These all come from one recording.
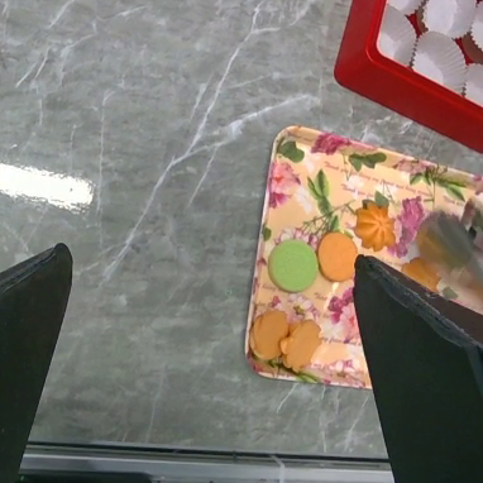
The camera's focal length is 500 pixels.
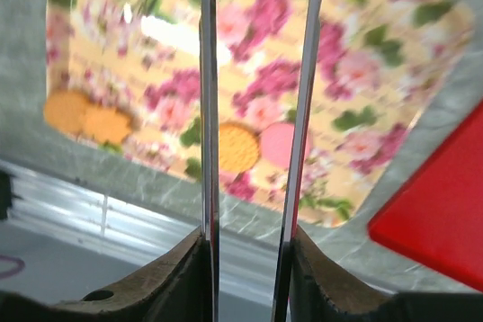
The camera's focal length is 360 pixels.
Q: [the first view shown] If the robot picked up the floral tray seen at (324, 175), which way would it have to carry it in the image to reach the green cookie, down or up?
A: Down
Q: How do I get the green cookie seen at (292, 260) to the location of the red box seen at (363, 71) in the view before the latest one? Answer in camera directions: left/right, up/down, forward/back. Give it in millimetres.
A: Right by 66 mm; up by 167 mm; forward by 20 mm
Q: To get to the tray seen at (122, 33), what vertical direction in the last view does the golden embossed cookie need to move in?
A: Up
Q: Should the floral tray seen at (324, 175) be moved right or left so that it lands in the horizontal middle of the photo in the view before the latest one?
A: Left
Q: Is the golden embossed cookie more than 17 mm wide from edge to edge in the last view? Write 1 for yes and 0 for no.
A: 1
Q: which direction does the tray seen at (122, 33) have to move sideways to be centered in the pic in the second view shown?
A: Right
